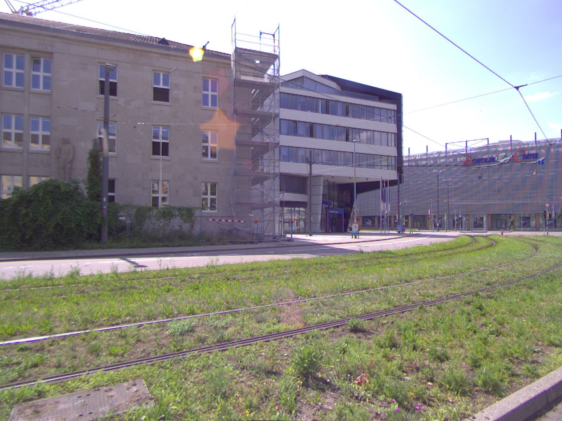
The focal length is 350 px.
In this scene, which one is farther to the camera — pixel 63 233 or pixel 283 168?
pixel 283 168

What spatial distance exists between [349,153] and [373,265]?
4479cm

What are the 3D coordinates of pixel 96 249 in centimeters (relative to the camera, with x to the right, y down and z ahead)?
(-852, 174, 1562)

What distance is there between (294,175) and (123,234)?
118 ft

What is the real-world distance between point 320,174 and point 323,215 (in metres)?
8.54

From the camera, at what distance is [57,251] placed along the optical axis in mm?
14635

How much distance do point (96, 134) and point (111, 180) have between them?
419cm

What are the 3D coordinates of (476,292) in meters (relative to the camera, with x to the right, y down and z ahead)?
(3.81, 1.53, 6.88)

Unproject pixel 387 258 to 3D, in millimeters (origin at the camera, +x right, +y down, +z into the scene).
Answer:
(4204, 1814, 13781)

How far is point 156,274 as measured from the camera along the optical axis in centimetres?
893

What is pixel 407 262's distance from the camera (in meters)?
12.3

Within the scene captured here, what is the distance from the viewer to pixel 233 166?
22.7 meters

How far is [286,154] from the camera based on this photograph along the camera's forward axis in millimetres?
56662

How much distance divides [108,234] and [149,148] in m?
6.83

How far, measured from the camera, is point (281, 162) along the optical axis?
160 ft

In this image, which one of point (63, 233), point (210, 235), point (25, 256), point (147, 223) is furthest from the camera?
point (147, 223)

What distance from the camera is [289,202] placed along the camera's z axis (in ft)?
170

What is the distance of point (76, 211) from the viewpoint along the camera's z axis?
1618cm

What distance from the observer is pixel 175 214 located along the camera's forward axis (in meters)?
19.1

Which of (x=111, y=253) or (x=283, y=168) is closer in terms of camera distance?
(x=111, y=253)

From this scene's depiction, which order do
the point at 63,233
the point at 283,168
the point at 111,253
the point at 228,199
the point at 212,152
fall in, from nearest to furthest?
the point at 111,253, the point at 63,233, the point at 228,199, the point at 212,152, the point at 283,168

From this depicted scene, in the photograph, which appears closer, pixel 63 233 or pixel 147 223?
pixel 63 233

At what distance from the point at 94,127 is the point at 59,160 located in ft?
9.18
